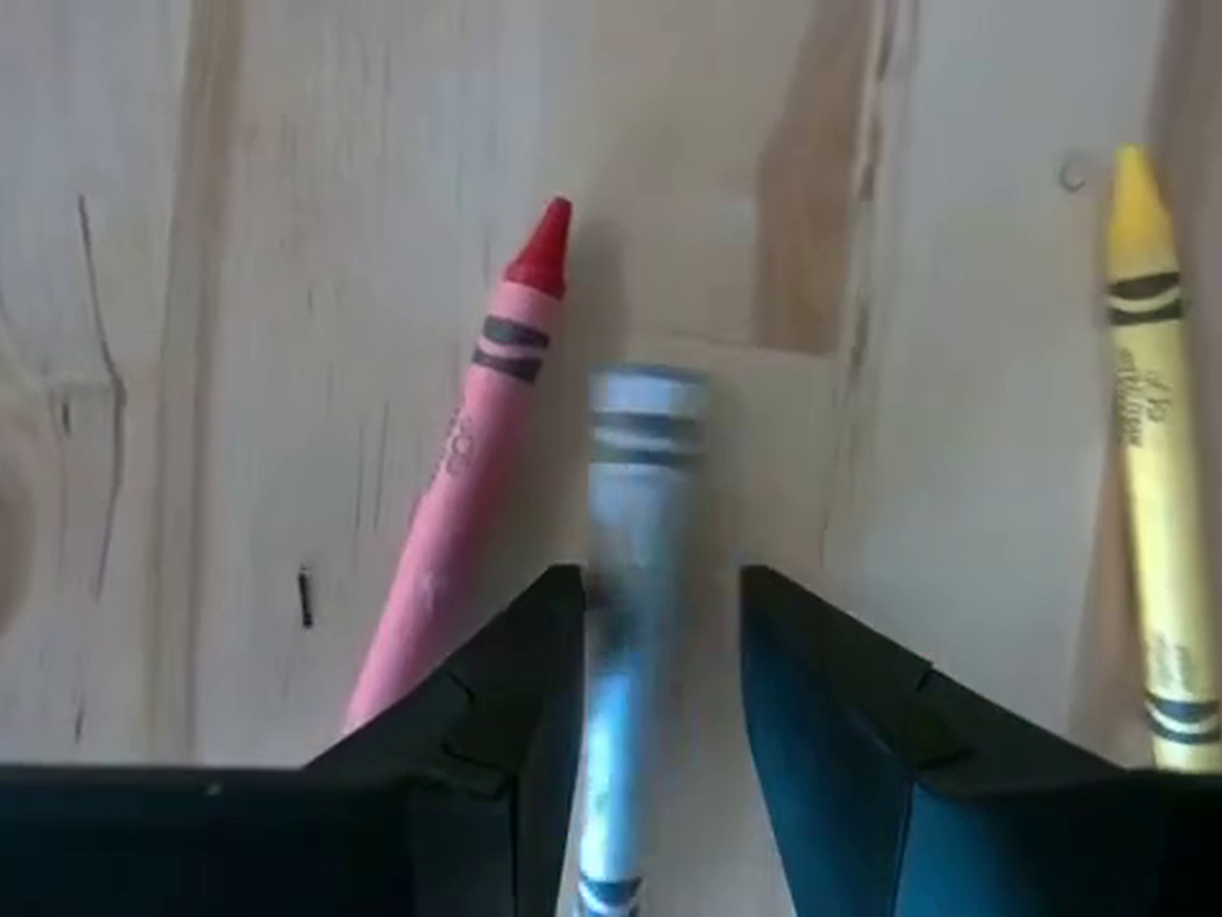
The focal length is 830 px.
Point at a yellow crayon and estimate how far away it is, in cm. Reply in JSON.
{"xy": [1144, 281], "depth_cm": 11.4}
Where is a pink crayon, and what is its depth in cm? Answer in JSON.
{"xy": [421, 625], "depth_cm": 10.5}
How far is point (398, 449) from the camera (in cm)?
10.8
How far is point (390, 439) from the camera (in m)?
0.108
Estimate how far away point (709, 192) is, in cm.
11.1
